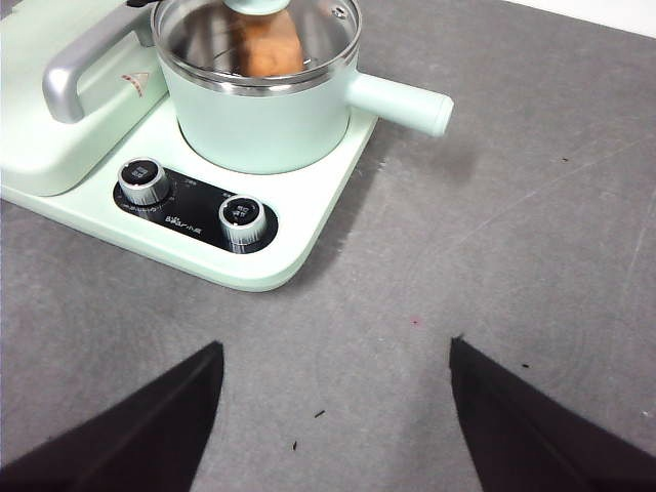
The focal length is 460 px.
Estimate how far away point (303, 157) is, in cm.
37.9
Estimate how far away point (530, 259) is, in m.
0.42
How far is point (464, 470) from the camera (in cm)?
31.8
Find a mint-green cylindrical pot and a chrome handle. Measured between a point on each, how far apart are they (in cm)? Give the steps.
Mint-green cylindrical pot: at (268, 125), depth ≈ 33.9 cm
Chrome handle: at (67, 67), depth ≈ 33.4 cm
Offset in the image plane ≈ 15.0 cm
Depth offset = 33.9 - 33.4 = 0.5 cm
Total distance = sqrt(offset in the image plane^2 + depth offset^2) = sqrt(15.0^2 + 0.5^2) = 15.0 cm
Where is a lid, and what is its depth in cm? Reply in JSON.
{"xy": [217, 43], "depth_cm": 39.1}
